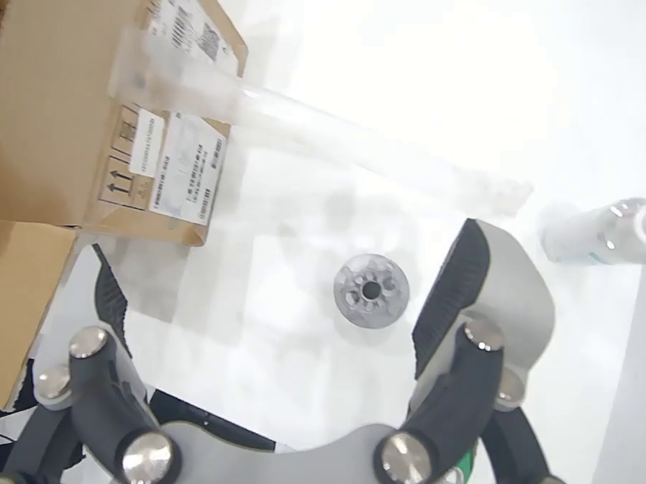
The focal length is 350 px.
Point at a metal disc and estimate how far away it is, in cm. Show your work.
Position in the image: (370, 285)
Edges: (334, 291), (408, 291)
Apparent size = 408 − 334 = 74 px
True size ≈ 5.9 cm
Distance from the camera = focal length × true size / apparent size = 350 × 5.9 / 74 = 27.9 cm
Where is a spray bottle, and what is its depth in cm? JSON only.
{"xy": [635, 230], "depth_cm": 17.0}
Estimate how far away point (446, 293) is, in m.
0.093
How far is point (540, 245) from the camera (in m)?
0.283
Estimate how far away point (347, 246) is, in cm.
33.7
